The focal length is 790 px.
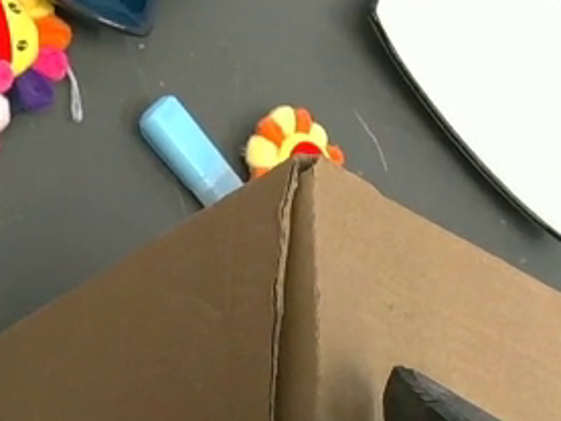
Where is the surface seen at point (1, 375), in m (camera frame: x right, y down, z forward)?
(-0.097, 0.057, 0.260)

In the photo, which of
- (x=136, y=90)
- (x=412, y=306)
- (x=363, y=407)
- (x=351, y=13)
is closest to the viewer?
(x=363, y=407)

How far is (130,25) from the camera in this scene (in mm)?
353

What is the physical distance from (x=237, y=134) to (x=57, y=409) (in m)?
0.23

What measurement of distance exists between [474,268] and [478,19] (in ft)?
1.36

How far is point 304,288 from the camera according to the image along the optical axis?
157 millimetres

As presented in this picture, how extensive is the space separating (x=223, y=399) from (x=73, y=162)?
0.21 meters

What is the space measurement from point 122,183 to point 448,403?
0.837 feet

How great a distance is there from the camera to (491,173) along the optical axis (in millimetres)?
525

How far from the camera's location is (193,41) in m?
0.42

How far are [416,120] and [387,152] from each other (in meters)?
0.04

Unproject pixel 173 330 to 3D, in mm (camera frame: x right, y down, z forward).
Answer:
(-25, 28, 183)

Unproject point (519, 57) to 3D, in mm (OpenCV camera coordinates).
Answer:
(164, -105, 595)

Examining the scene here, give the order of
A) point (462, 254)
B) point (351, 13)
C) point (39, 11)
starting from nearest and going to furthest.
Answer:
point (462, 254) → point (39, 11) → point (351, 13)

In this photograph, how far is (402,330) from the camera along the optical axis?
16.9 centimetres

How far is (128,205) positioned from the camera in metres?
0.36

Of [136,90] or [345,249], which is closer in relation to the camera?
[345,249]

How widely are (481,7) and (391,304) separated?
17.93 inches

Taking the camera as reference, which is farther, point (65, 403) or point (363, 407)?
point (65, 403)

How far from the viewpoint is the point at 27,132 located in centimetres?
33.4

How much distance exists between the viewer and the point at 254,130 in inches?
16.65

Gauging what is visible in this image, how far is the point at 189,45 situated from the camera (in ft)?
1.35
